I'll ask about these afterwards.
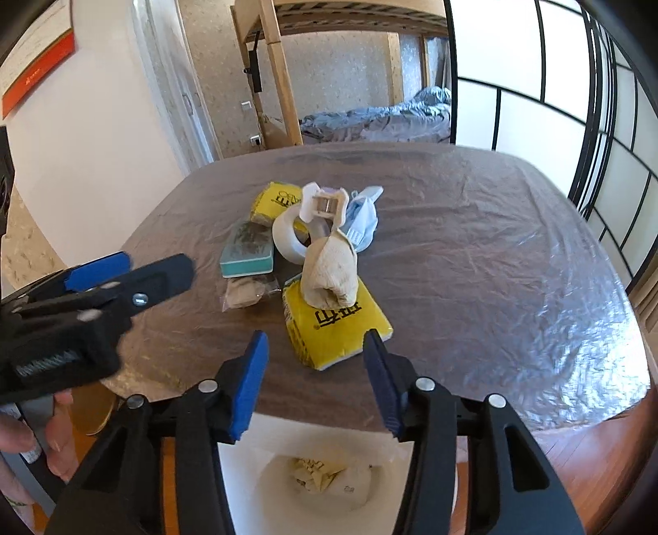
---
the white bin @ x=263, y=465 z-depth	12.2 cm.
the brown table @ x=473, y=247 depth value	20.4 cm.
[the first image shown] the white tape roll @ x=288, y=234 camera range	19.3 cm.
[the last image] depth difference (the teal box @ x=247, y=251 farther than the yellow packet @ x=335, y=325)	3.3 cm.
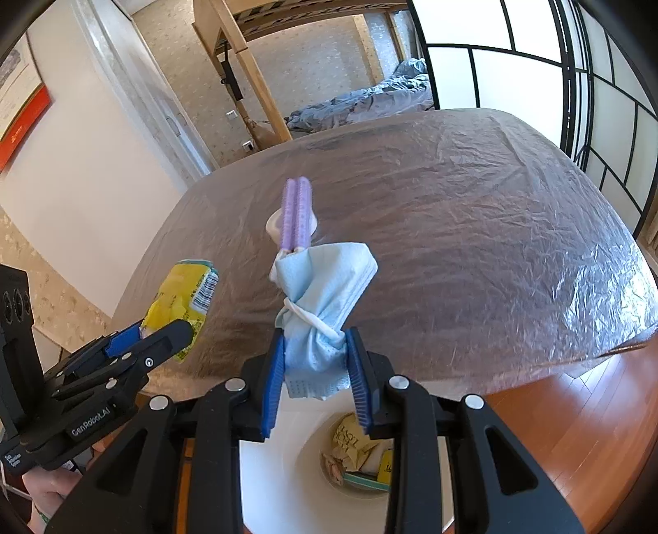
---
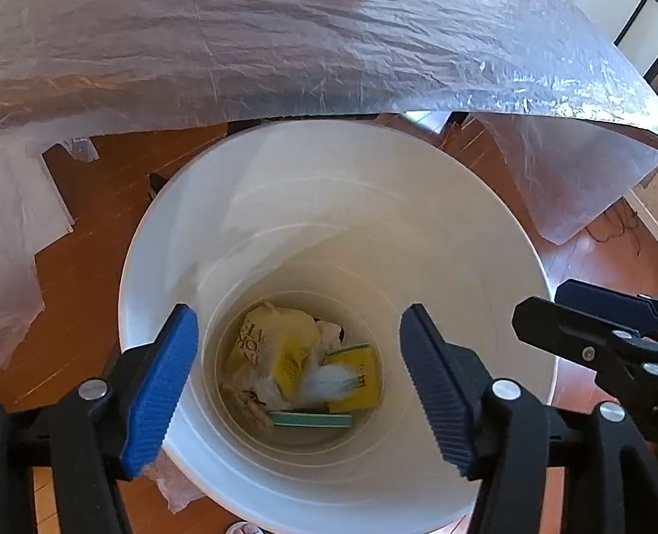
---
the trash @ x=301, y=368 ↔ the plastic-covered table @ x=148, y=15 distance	33.4 cm.
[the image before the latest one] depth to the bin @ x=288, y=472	28.0 cm.
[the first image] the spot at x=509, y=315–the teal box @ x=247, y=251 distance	21.4 cm.
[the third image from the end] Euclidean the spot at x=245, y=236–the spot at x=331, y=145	29.8 cm.
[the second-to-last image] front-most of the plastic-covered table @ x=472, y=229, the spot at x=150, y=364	The spot at x=150, y=364.
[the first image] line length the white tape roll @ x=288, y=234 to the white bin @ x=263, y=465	16.3 cm.
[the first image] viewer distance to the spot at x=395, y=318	17.4 cm.
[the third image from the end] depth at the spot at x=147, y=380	16.8 cm.
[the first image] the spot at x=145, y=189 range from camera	51.3 cm.
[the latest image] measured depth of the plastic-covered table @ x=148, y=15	13.1 cm.
